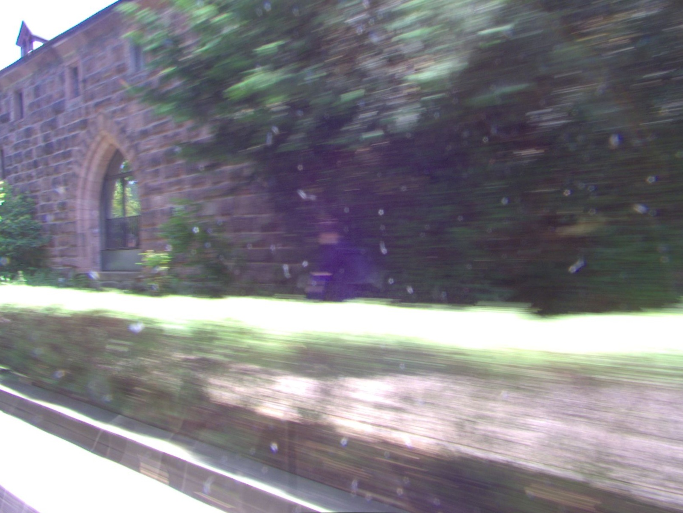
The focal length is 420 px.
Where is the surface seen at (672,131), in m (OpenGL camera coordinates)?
(3.44, 1.24, -4.33)

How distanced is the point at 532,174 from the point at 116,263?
1442cm

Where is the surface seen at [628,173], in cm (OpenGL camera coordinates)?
(323, 89, -469)

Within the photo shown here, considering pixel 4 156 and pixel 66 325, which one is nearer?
pixel 66 325

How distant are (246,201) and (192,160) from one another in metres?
3.87

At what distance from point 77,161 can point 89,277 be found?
3.95 m

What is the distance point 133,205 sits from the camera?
1682cm

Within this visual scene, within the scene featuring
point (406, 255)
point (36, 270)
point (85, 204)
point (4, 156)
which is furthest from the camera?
point (4, 156)

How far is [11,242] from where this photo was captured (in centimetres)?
1550

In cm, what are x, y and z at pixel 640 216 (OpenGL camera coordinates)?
(339, 44, -469)

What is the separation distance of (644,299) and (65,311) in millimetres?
5652

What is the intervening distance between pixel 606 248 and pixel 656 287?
0.64 meters

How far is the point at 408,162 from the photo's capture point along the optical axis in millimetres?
5876

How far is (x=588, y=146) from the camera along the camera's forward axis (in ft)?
15.4

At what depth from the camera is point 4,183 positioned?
15707 millimetres

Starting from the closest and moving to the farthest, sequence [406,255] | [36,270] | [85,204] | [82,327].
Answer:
[82,327]
[406,255]
[85,204]
[36,270]

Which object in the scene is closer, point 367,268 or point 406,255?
point 367,268

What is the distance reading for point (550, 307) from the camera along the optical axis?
23.0 ft

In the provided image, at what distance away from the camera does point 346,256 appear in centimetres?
516

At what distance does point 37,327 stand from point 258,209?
691 cm

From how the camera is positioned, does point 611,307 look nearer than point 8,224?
Yes

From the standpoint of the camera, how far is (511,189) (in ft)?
17.1

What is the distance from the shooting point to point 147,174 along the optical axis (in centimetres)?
1291
